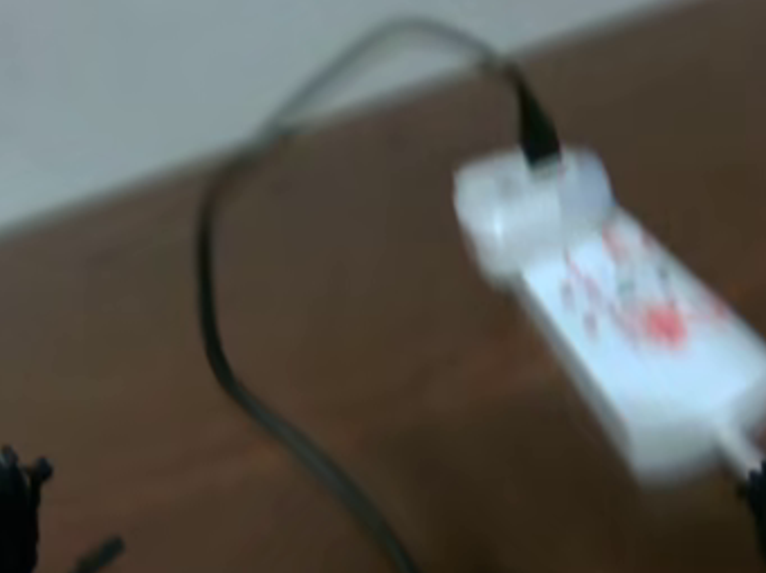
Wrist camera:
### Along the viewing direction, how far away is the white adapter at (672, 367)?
~26.8 cm

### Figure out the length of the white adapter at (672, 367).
~16.9 cm

